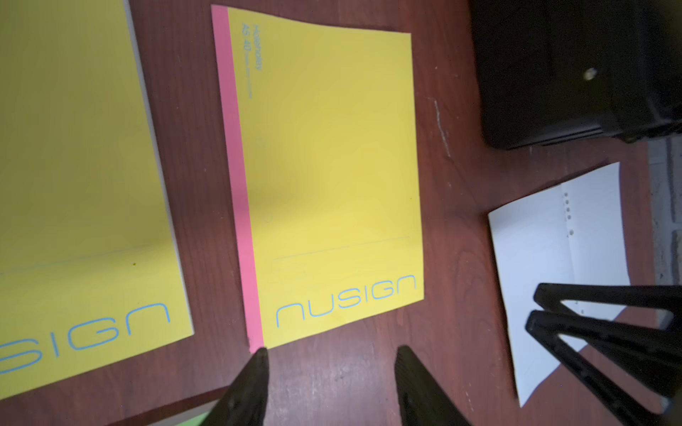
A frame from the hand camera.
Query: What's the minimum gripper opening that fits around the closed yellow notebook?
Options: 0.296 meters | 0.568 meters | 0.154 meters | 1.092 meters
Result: 0.154 meters
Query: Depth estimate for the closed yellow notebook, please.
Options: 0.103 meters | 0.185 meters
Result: 0.185 meters
